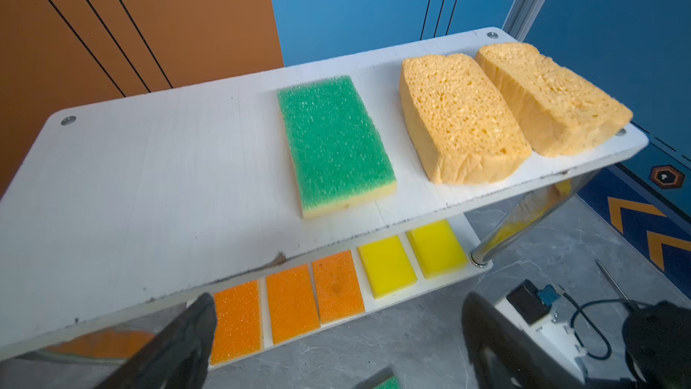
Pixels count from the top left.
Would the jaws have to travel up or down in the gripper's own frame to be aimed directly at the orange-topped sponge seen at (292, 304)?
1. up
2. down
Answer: 2
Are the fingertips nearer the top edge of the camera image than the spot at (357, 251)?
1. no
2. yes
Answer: 1
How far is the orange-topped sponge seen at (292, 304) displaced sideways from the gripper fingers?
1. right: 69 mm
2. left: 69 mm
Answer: 2
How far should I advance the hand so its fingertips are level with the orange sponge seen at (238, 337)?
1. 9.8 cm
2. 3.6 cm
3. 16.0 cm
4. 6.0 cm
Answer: 3
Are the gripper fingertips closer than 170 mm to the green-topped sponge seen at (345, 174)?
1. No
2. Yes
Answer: 2
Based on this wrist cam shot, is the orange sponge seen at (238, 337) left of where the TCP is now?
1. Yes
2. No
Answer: 1
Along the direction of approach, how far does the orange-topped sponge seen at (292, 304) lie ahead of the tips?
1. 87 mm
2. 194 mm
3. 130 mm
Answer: 2
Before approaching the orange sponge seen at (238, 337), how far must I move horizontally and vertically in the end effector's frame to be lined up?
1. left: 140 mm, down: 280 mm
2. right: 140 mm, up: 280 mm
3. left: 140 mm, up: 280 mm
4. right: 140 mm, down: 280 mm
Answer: 1
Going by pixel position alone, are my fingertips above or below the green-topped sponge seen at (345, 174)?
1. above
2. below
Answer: 2
